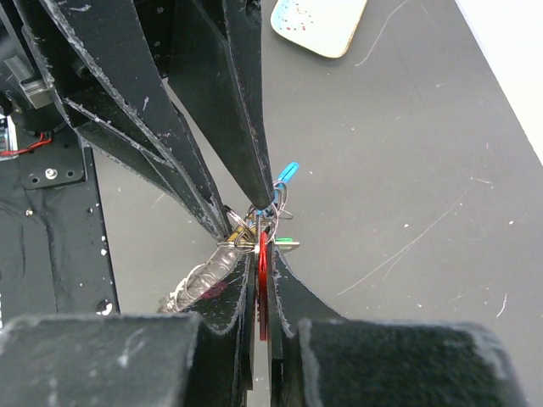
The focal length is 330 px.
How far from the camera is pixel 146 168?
142 mm

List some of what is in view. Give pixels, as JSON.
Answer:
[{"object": "red key", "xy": [262, 285]}]

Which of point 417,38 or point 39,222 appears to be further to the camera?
point 417,38

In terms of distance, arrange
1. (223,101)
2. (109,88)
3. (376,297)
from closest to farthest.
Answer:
(109,88)
(223,101)
(376,297)

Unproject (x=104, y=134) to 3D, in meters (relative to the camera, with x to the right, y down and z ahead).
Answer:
(-0.070, -0.030, 0.139)

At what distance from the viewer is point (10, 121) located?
420 millimetres

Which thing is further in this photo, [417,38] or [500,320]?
[417,38]

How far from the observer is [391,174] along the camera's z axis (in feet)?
1.67

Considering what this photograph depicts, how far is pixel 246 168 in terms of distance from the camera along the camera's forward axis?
143mm

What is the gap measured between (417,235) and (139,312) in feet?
1.28

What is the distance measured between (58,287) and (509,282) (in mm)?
613

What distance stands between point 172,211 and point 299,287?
363 mm

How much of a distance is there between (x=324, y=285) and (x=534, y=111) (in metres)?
0.51

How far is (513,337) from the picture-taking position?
1.532 ft

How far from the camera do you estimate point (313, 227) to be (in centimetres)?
46.1

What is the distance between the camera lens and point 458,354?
3.2 centimetres

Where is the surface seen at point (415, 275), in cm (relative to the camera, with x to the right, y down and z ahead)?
(20.3, 9.8, 46.8)

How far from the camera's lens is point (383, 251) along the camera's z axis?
1.540ft
